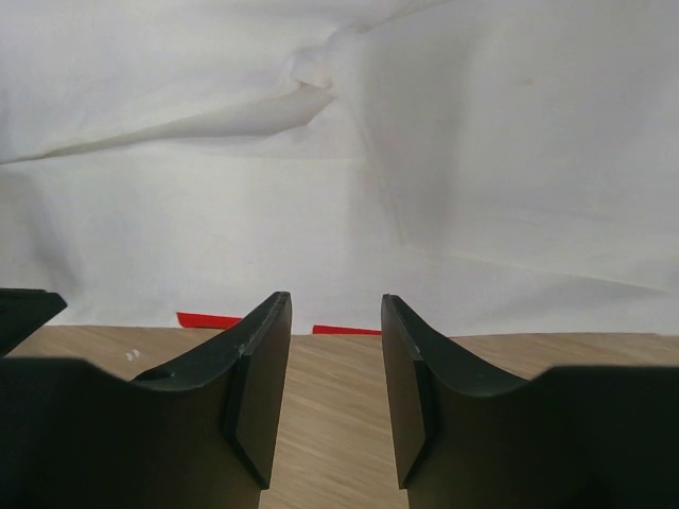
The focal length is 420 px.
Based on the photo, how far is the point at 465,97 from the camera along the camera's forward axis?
16.4cm

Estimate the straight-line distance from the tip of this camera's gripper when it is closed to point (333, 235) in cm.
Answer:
6.5

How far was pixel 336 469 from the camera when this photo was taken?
0.277m

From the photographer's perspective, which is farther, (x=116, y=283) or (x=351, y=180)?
(x=116, y=283)

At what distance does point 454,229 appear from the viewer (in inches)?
7.22

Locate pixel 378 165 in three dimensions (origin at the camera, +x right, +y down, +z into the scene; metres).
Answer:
(0.017, -0.040, 0.187)

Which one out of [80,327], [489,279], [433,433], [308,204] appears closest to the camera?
[433,433]

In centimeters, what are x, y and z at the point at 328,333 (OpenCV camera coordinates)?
(-0.7, 4.6, 23.9)

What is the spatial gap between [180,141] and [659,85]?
219 millimetres

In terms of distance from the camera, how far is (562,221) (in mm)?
168

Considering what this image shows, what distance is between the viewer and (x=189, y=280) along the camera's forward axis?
26.7cm

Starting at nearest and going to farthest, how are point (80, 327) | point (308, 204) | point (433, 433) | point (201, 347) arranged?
1. point (433, 433)
2. point (201, 347)
3. point (308, 204)
4. point (80, 327)

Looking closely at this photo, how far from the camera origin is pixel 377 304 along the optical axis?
8.38 inches

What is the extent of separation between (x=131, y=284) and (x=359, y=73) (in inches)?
8.50

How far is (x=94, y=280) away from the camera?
304mm

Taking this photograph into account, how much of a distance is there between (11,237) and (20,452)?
1.235 feet

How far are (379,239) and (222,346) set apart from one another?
0.385 feet

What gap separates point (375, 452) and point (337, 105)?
205 mm

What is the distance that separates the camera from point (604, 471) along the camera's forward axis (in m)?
0.030

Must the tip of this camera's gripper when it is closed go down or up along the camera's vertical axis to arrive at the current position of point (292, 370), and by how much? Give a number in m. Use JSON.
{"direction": "down", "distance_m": 0.055}

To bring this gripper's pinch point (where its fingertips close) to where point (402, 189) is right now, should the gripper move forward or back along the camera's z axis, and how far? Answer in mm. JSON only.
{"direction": "forward", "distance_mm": 37}

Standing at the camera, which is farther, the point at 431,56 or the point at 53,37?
the point at 53,37

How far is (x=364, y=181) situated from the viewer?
0.192 metres

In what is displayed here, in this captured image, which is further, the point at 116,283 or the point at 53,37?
the point at 116,283

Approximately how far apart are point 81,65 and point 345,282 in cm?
19.3

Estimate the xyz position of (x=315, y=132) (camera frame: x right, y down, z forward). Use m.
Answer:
(-0.012, -0.057, 0.194)

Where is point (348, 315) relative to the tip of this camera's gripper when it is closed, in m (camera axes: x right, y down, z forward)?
(0.007, 0.015, 0.075)
